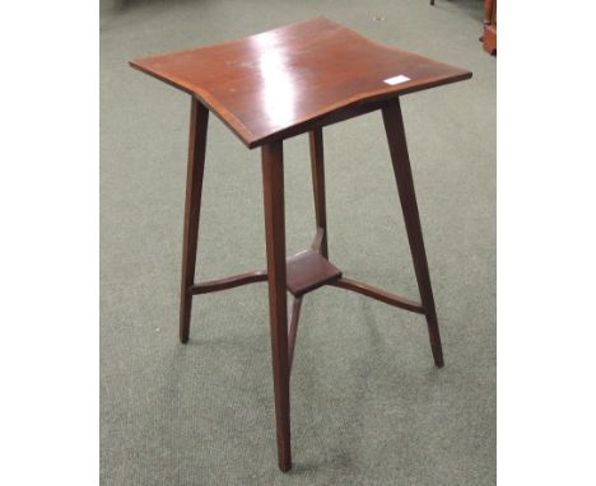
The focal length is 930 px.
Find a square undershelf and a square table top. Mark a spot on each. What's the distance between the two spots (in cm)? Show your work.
Square undershelf: at (308, 272), depth ≈ 200.4 cm
Square table top: at (296, 78), depth ≈ 167.8 cm
Offset across the image ≈ 36.4 cm
Depth offset = 200.4 - 167.8 = 32.6 cm
Straight-line distance = √(offset across the image² + depth offset²) = √(36.4² + 32.6²) = 48.9 cm
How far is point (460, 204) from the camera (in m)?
2.659
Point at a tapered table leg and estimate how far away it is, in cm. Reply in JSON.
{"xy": [278, 291], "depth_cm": 169.0}
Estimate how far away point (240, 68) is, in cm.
173.6
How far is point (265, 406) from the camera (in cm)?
201.7
